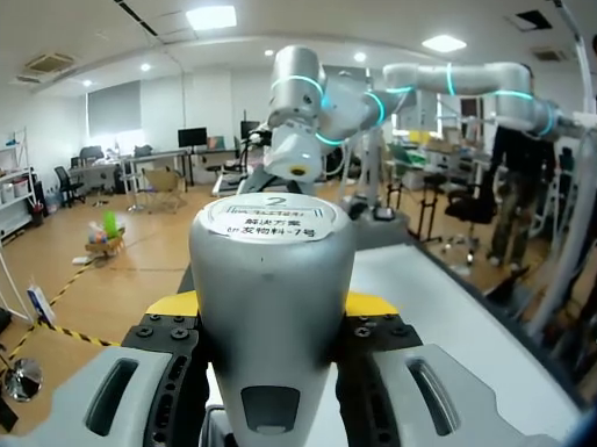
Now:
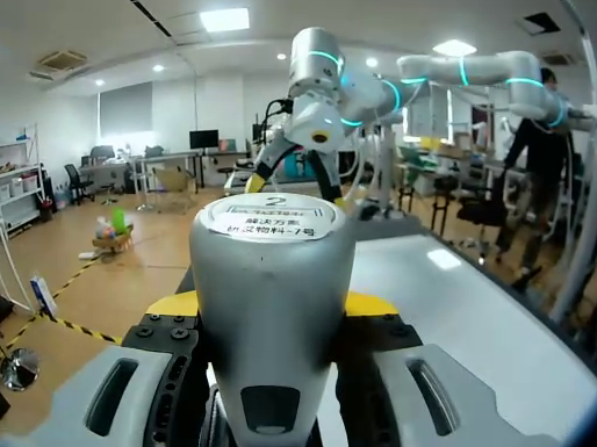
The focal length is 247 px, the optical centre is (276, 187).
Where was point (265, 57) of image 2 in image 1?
[252, 53]
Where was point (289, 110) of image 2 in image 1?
[268, 143]
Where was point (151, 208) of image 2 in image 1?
[142, 209]
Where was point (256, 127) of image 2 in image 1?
[244, 124]
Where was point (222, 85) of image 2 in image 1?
[209, 82]
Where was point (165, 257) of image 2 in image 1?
[157, 259]
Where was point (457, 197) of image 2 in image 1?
[446, 191]
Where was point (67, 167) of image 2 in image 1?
[57, 170]
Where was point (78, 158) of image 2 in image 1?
[67, 160]
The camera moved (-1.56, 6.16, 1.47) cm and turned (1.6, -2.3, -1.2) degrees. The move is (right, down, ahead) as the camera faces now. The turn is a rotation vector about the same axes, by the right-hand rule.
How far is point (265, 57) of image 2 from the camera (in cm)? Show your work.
In image 1: (252, 53)
Lens distortion: too large to triangulate
Depth by eye ≈ 408.5 cm
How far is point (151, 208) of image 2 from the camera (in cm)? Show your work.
In image 1: (142, 209)
Lens distortion: too large to triangulate
Depth by eye ≈ 367.0 cm
